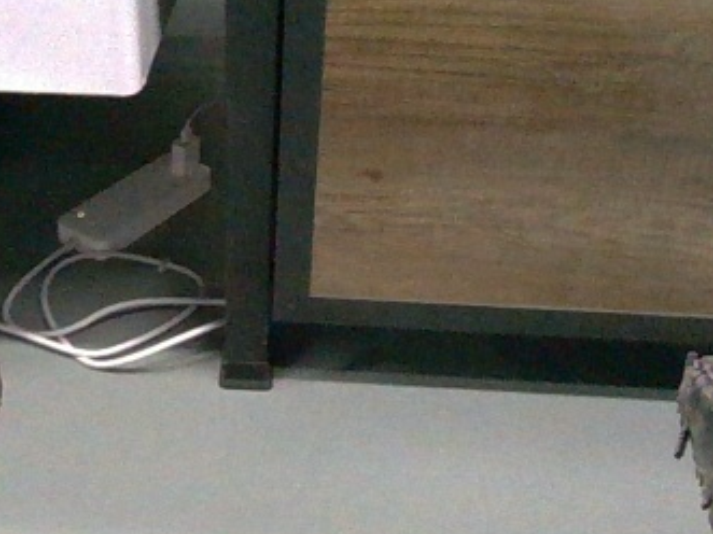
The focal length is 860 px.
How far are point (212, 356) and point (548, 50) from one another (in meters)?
0.439

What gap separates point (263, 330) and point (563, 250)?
27.3 centimetres

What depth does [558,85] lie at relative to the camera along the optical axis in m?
0.638

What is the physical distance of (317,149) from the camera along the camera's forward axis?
0.670 meters

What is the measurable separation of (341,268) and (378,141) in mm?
130

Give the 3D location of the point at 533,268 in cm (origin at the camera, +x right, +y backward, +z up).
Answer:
(14.6, -74.2, 0.0)

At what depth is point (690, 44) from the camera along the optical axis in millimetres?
614

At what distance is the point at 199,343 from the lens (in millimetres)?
864

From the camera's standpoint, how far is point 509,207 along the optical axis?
27.78 inches

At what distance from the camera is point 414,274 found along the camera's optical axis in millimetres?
748

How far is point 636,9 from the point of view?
0.599m

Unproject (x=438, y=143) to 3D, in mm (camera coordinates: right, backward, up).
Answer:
(62, -668, 96)

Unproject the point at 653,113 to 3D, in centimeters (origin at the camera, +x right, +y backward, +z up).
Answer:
(21.7, -65.0, 11.4)

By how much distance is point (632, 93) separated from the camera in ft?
2.102

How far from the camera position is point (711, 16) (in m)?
0.602
